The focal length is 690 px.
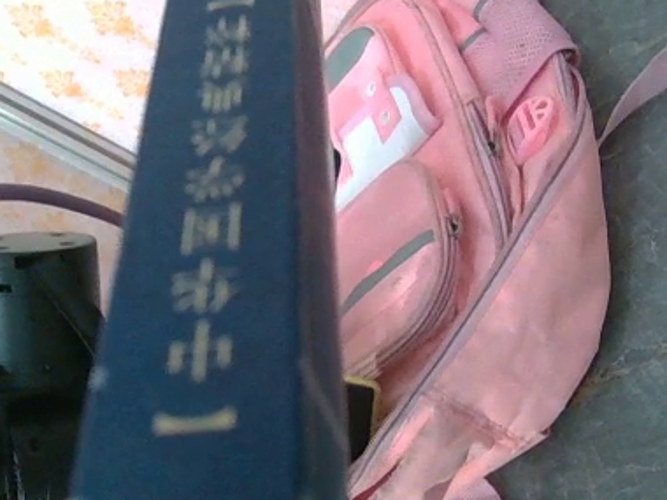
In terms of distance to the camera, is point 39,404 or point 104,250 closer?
point 39,404

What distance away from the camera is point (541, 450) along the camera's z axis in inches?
14.35

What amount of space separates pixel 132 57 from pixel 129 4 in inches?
2.93

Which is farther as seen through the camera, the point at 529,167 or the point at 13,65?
the point at 13,65

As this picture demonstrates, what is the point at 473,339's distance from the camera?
0.357 meters

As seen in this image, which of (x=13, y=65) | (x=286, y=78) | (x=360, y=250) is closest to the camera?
(x=286, y=78)

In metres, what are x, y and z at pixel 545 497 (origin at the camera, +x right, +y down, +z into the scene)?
(0.107, 0.126, 0.350)

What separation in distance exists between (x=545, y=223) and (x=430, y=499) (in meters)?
0.154

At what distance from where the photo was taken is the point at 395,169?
463mm

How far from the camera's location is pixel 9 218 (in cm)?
79.5

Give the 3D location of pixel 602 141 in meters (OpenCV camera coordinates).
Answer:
(0.157, -0.063, 0.423)

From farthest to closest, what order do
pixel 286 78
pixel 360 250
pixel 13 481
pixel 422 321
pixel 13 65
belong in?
pixel 13 65, pixel 360 250, pixel 422 321, pixel 13 481, pixel 286 78

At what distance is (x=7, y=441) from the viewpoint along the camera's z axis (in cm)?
27.8

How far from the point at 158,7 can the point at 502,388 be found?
1.677 ft

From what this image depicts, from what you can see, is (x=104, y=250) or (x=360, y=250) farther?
(x=104, y=250)

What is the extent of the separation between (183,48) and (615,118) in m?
0.391

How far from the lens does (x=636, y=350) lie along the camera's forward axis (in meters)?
0.351

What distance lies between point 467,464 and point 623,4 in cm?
31.2

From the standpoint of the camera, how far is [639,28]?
44.6 centimetres

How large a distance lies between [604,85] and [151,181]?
43.7 cm

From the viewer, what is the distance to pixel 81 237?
30.9 centimetres

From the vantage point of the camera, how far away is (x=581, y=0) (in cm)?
49.8

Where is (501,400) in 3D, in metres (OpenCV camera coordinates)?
(0.080, 0.073, 0.332)
